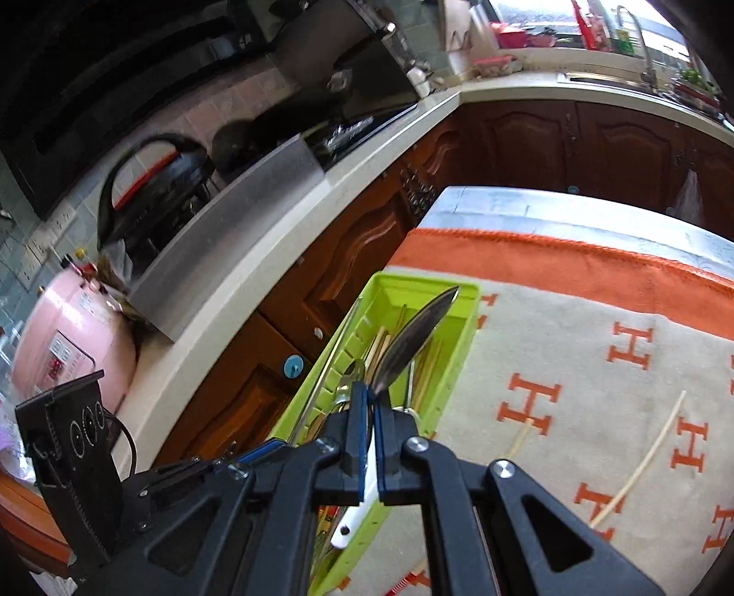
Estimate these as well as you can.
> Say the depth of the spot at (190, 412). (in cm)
29.9
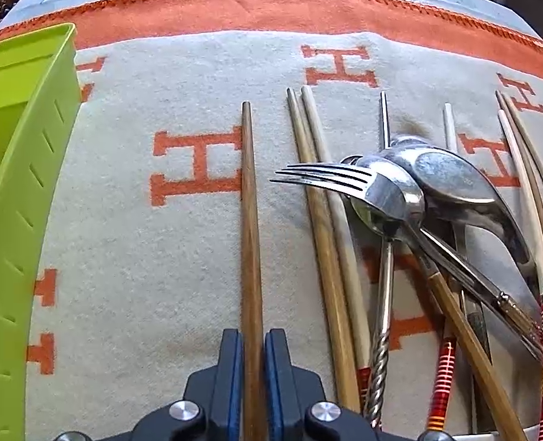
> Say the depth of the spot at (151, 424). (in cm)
7.0
